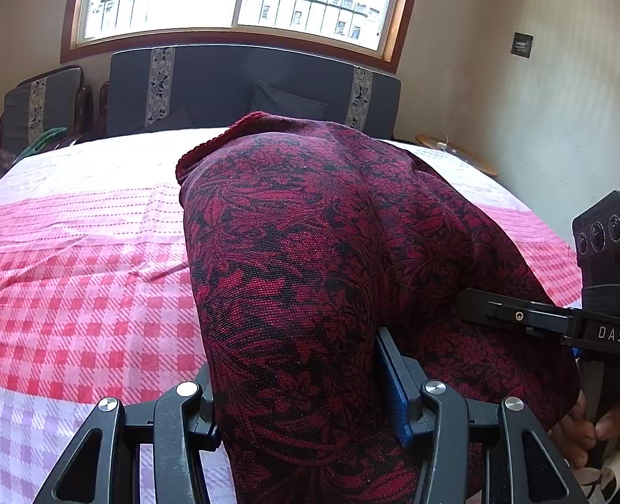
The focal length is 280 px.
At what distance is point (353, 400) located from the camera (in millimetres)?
86

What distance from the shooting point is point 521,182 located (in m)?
1.390

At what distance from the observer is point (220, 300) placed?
0.086 m

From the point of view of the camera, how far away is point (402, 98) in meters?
1.586

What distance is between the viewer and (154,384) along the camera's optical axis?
14.2 cm

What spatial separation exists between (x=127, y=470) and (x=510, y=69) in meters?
2.236

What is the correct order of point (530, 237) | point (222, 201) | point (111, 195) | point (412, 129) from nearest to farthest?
point (222, 201) → point (111, 195) → point (530, 237) → point (412, 129)

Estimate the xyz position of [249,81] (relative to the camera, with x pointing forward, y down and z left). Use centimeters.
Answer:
(111.9, -79.0, 27.8)

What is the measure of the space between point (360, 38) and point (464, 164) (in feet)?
4.264

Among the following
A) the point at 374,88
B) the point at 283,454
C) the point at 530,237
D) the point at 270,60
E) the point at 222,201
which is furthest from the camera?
the point at 374,88

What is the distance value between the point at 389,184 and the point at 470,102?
2.113 metres

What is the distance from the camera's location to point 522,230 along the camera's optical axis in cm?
47.8

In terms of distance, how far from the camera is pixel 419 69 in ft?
4.869

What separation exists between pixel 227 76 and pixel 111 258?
1197 millimetres

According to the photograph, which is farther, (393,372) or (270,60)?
(270,60)

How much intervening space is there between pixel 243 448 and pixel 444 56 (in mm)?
2190

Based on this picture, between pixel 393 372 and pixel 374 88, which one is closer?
pixel 393 372

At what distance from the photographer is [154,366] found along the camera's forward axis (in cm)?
15.3

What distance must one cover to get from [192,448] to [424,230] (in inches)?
6.01

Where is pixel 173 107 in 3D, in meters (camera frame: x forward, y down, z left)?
(1.075, -0.672, 0.628)

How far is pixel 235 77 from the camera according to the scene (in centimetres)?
108.9

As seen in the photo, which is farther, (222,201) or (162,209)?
(162,209)

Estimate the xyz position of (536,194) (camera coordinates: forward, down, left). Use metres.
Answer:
(1.294, -0.366, -1.390)
